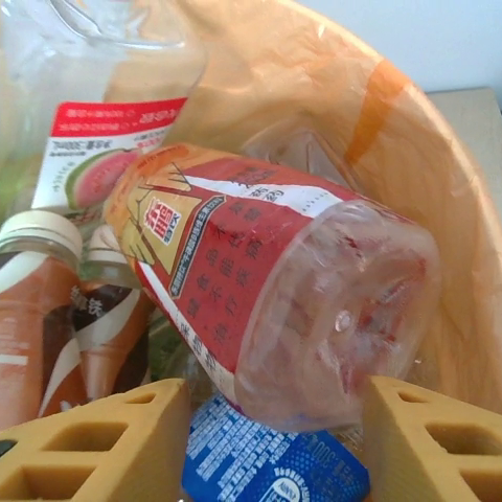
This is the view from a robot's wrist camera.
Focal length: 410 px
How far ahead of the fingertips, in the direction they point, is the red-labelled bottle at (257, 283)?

6 millimeters

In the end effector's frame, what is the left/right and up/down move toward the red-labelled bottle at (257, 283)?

4 millimeters to the left and 27 millimeters up

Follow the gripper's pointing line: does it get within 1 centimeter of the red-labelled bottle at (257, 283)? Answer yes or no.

No

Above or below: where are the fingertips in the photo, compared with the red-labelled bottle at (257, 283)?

Below

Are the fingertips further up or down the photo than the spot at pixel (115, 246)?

Down

